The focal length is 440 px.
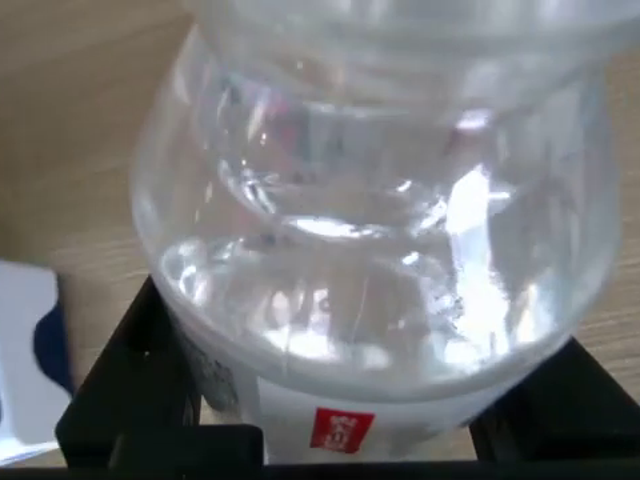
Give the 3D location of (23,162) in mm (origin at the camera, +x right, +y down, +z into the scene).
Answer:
(-214, -56, 294)

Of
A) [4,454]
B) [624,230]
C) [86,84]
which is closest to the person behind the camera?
[4,454]

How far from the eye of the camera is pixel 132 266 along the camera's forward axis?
266 mm

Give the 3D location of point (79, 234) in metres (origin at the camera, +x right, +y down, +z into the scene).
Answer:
(-0.160, -0.004, 0.275)

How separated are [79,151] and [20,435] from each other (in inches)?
7.26

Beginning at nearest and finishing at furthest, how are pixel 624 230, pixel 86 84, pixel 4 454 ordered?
pixel 4 454
pixel 624 230
pixel 86 84

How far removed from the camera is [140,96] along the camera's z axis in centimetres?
29.6

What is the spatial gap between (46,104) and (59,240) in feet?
0.36

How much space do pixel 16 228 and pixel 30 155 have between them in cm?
5.5

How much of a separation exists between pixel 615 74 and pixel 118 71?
1.057 feet

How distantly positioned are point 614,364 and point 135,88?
334 millimetres

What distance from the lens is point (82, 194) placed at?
282 mm

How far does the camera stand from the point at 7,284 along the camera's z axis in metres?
0.22

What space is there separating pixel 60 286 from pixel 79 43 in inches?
7.35

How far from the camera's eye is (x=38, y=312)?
0.783 ft

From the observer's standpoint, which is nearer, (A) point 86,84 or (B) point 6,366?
(B) point 6,366

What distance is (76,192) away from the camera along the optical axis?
28.3 centimetres

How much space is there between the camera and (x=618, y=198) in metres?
0.25

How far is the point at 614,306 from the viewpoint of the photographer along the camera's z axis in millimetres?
239

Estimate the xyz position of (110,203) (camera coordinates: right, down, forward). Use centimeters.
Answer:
(-14.0, -2.5, 27.8)

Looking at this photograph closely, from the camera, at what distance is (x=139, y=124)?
29.1cm

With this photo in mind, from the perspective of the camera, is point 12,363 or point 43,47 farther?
point 43,47

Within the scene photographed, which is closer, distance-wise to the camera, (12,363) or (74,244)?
(12,363)
